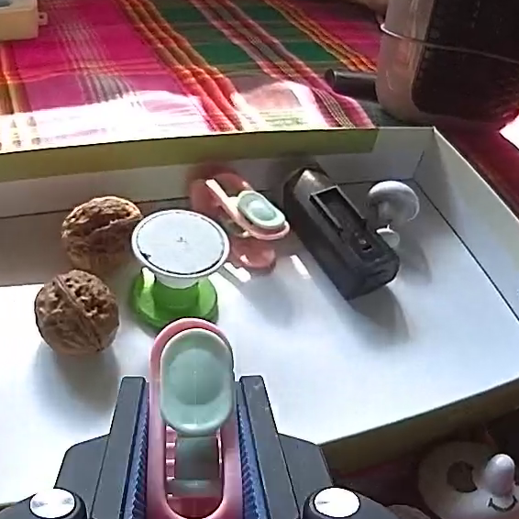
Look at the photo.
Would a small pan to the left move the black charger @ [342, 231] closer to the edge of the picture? yes
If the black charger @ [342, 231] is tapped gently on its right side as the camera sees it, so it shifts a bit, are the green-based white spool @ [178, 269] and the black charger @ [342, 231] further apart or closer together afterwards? closer together
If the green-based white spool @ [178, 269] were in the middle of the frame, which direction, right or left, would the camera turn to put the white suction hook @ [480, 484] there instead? right
